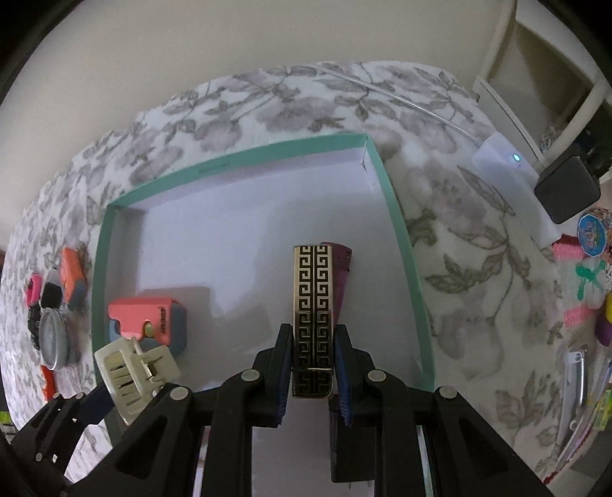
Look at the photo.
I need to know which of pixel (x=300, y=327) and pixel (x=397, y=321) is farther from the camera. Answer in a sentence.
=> Pixel (x=397, y=321) is more distant.
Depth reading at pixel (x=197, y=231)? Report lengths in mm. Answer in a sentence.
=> I'd say 164 mm.
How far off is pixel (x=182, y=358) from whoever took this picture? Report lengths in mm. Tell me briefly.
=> Somewhere near 139 mm.
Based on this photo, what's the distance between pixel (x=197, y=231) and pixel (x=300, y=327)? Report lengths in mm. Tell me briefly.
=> 112 mm
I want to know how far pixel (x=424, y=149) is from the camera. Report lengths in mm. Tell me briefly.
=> About 175 mm.
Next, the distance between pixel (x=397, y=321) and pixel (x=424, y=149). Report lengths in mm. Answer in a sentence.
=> The distance is about 153 mm.
